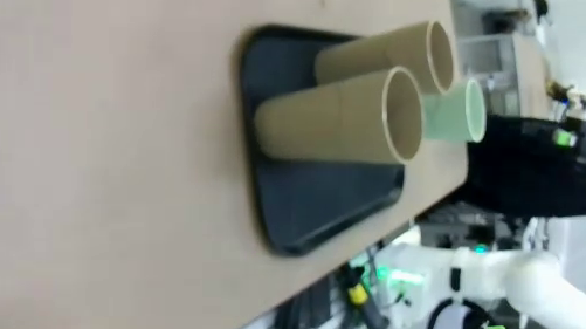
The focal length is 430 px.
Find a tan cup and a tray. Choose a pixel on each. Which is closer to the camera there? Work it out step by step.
Tan cup: at (420, 47), depth ≈ 42.6 cm
Tray: at (308, 201), depth ≈ 51.4 cm
Depths: 42.6 < 51.4
Closer to the camera: tan cup
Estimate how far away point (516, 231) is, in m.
2.300
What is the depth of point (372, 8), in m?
0.653
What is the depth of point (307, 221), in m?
0.512
